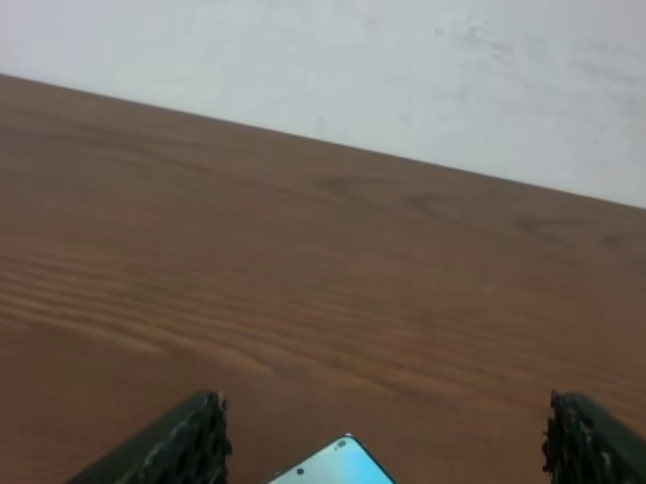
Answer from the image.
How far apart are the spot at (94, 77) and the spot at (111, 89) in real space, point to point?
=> 2.0 cm
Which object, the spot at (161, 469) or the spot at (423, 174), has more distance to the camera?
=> The spot at (423, 174)
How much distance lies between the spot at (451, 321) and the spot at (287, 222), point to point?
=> 16.0 cm
